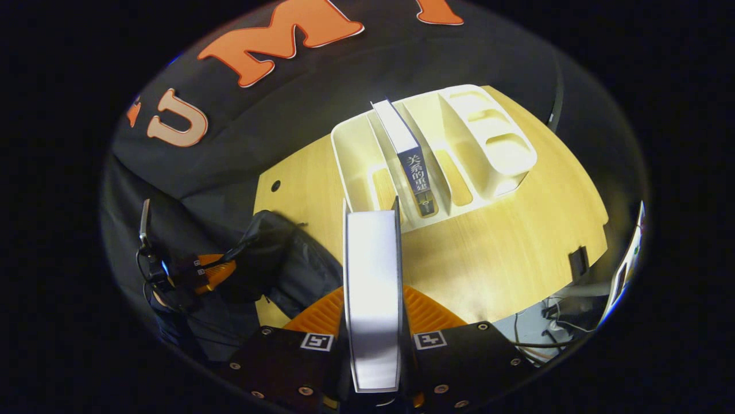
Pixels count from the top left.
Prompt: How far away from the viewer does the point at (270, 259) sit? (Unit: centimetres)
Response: 41.7 centimetres

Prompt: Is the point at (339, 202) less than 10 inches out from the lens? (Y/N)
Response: N

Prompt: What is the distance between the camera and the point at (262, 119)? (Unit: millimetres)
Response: 452 millimetres

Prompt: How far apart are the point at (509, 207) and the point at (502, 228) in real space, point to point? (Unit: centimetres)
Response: 5.5 centimetres

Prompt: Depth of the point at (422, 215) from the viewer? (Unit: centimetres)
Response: 37.8 centimetres

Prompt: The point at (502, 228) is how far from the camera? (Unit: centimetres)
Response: 30.4 centimetres

